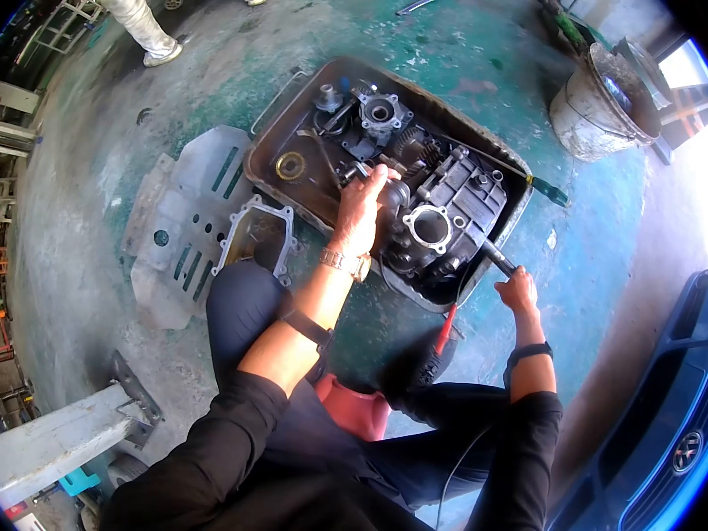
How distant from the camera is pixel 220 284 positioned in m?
0.326

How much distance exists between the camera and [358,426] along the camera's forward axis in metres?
0.521

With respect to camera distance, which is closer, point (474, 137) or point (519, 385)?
point (519, 385)

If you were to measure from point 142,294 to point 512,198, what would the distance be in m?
1.136

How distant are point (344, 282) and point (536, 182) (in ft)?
1.695

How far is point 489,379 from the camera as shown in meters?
0.657

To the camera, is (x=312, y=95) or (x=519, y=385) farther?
(x=312, y=95)

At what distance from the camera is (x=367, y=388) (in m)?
0.694

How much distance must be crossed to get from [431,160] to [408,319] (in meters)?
0.396

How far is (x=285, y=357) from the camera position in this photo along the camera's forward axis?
11.85 inches

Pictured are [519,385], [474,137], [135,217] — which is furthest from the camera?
[135,217]

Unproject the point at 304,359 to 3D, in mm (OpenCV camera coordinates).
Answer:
(-59, 116, 316)

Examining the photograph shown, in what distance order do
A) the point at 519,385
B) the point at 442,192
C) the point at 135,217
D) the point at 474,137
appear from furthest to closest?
the point at 135,217 → the point at 474,137 → the point at 442,192 → the point at 519,385

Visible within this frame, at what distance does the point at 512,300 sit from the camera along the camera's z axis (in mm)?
438

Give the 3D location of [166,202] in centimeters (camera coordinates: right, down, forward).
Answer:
(-59.8, -20.8, 70.6)

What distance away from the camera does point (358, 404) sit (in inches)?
23.77

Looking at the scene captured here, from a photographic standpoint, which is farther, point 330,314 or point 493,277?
point 493,277

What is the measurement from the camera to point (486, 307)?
0.658 metres

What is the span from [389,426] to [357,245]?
619 mm

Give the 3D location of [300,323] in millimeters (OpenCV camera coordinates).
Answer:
(-63, 69, 314)

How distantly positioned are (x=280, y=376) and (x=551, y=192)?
2.111ft

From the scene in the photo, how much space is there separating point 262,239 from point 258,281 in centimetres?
38.3

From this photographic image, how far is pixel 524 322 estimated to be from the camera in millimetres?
379
